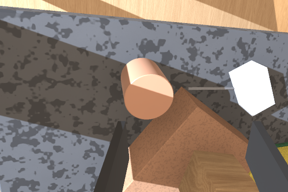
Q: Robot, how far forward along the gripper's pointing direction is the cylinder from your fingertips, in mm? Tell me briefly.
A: Roughly 53 millimetres ahead of the tips.
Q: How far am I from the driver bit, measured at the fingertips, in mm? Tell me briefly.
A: 121 millimetres, roughly.
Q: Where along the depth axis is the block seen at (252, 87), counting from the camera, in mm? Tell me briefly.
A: 207 millimetres, roughly.
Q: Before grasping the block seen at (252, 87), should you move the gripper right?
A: Yep
